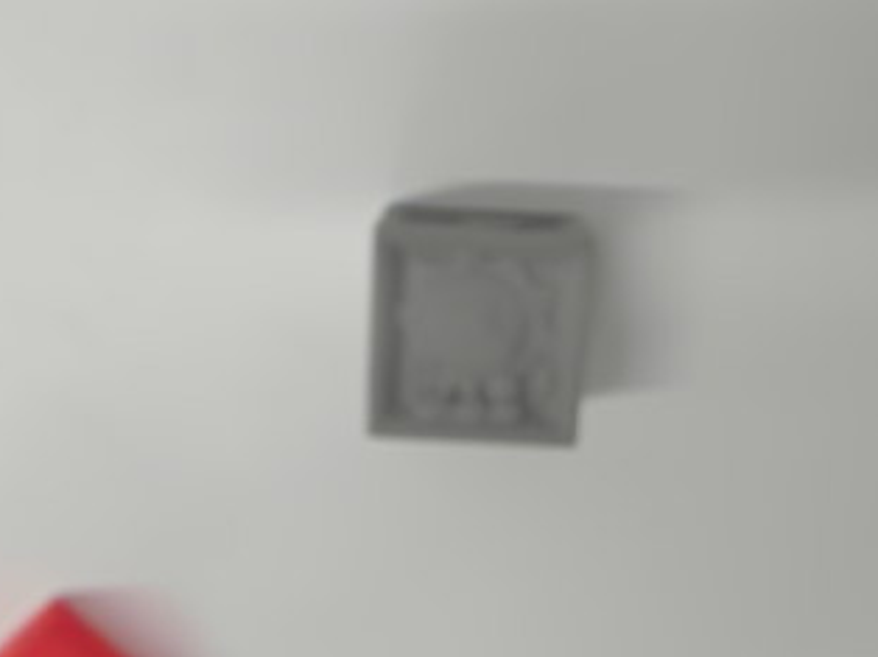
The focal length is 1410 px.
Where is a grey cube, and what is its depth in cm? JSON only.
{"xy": [485, 292], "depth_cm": 35.2}
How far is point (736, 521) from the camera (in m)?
0.42
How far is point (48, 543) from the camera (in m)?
0.42
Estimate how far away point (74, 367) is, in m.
0.41
